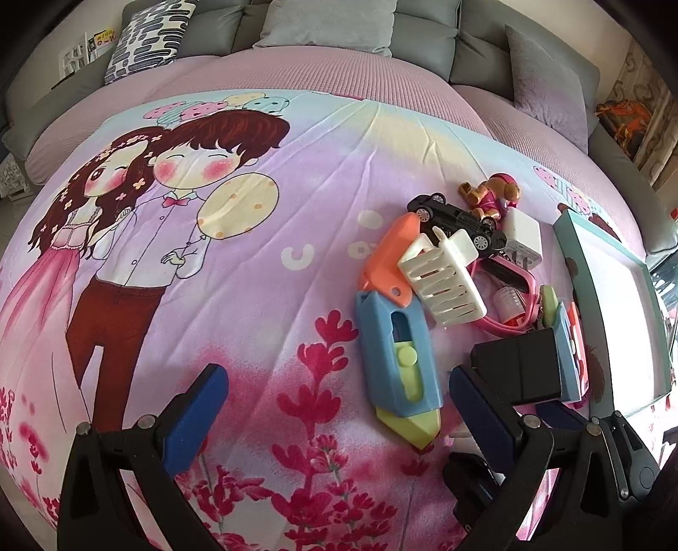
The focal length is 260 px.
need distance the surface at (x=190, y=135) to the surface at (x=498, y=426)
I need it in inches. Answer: 13.0 inches.
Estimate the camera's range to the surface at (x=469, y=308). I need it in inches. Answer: 5.1 inches.
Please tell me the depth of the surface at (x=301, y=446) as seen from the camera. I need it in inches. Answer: 4.3 inches.
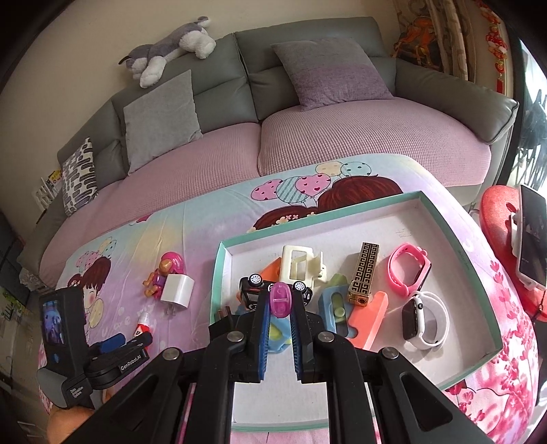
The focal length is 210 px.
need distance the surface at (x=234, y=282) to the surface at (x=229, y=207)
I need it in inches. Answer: 6.3 inches.
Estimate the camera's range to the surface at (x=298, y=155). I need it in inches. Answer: 18.7 inches.
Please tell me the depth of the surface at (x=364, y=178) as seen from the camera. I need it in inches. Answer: 13.0 inches.
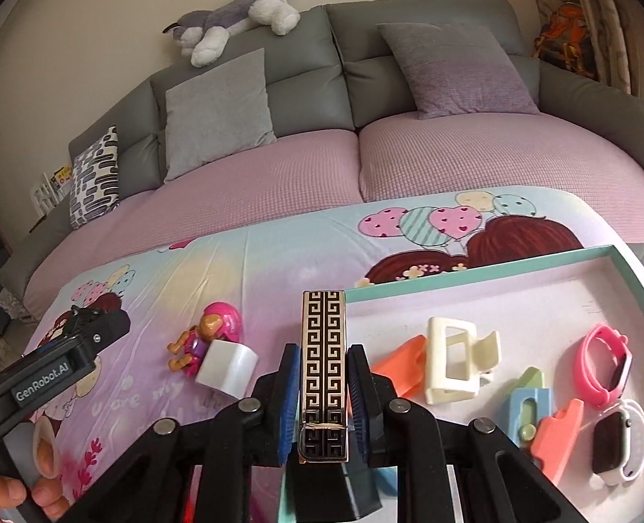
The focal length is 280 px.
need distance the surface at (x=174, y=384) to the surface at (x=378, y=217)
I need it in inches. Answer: 11.6 inches.
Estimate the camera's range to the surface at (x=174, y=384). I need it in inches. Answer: 8.8 inches.
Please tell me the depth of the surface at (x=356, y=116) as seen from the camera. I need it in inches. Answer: 33.3 inches.
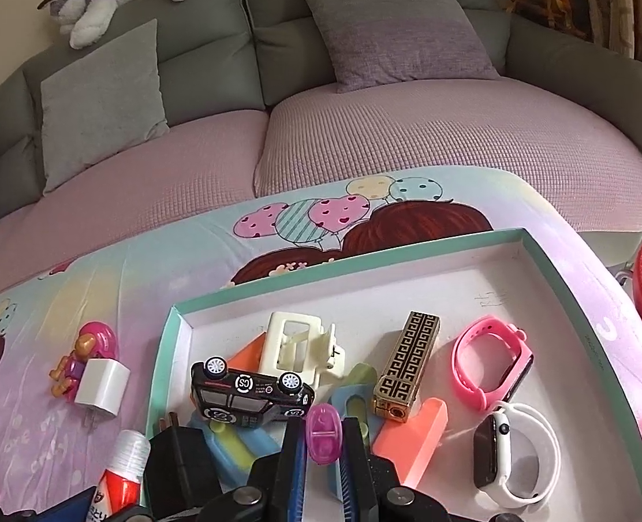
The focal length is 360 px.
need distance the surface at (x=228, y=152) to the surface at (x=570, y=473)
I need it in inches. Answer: 26.2 inches.
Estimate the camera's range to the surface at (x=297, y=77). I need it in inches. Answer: 33.8 inches.
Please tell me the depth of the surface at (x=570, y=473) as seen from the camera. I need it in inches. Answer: 5.5 inches.
